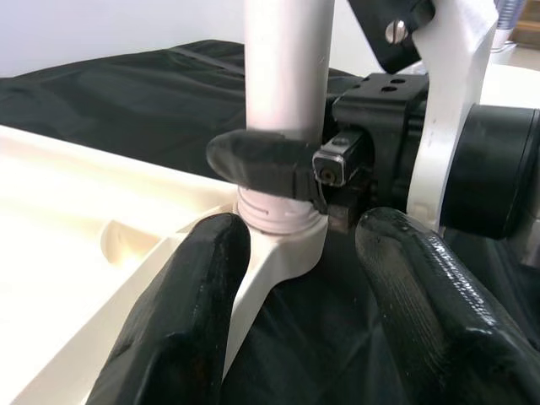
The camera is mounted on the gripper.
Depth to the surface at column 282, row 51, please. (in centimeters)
13.2cm, roughly.
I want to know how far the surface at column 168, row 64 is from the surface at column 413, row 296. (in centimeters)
Around 51.4cm.
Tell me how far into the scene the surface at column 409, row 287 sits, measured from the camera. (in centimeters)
The camera is 6.8cm from the surface at column 409, row 287.
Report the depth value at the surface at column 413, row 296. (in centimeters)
6.7cm or so.
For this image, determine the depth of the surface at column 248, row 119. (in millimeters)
About 156mm.
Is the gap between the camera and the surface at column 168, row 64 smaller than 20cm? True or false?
False.
